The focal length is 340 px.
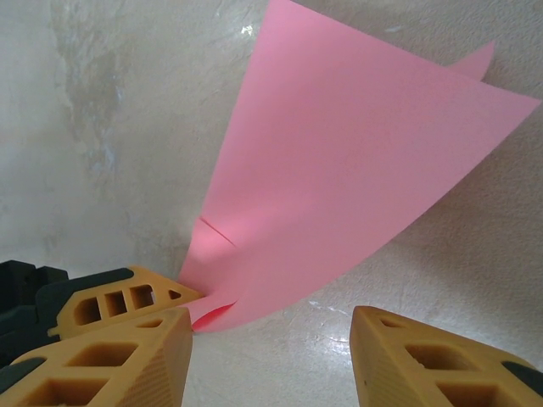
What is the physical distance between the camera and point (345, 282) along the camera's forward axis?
0.419 feet

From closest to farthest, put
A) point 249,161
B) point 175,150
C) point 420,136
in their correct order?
point 420,136 → point 249,161 → point 175,150

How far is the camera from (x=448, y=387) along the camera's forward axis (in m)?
0.058

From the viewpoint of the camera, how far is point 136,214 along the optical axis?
21.4 centimetres

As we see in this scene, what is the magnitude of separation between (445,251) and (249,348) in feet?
0.346

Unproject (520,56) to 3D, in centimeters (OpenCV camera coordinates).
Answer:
(6.7, -3.9, 8.8)

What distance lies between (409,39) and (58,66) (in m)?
0.267

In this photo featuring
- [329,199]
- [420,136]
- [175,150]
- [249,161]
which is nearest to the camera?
[420,136]

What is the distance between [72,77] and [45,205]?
0.132m

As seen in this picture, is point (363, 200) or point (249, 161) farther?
point (249, 161)

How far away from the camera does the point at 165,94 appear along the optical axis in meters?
0.182

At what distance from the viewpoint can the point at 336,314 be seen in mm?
132

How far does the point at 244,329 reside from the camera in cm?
16.5

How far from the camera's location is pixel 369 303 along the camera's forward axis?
12.3 cm

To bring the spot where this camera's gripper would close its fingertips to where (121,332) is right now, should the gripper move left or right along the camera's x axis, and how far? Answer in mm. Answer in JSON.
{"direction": "left", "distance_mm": 34}

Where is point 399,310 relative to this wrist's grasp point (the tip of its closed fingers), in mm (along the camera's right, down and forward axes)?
(45, 4, 22)

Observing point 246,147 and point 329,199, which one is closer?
point 329,199

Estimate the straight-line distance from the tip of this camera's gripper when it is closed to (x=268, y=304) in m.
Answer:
0.059

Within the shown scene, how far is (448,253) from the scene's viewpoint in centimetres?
10.4

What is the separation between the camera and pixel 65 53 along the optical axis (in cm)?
24.9

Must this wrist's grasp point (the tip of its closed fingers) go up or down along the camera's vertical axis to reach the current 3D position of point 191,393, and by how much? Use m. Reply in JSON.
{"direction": "down", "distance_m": 0.082}

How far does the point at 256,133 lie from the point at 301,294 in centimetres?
7.1

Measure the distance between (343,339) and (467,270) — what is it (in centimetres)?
5.5

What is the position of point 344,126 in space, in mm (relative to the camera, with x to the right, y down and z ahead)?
(27, -27, 119)

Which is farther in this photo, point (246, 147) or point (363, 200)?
point (246, 147)

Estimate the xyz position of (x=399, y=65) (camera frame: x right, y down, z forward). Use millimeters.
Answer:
(41, -43, 106)

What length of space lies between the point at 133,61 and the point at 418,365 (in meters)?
0.207
